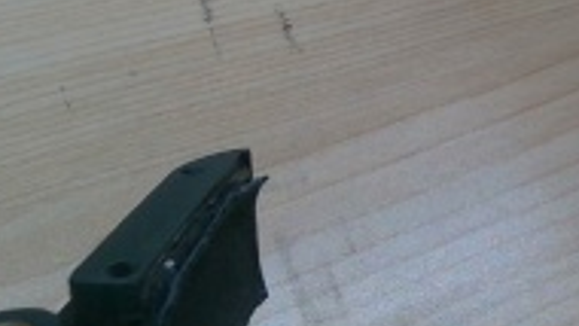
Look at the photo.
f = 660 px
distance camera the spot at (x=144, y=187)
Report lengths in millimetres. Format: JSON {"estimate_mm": 179}
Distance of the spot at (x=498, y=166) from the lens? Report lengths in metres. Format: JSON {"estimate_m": 0.174}
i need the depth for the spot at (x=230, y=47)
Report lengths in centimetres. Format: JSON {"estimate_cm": 19.6}
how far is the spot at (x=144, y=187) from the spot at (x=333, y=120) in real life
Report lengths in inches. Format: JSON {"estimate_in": 2.0}
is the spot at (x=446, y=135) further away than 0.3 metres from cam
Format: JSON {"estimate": false}
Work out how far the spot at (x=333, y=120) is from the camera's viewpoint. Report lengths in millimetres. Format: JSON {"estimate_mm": 184}
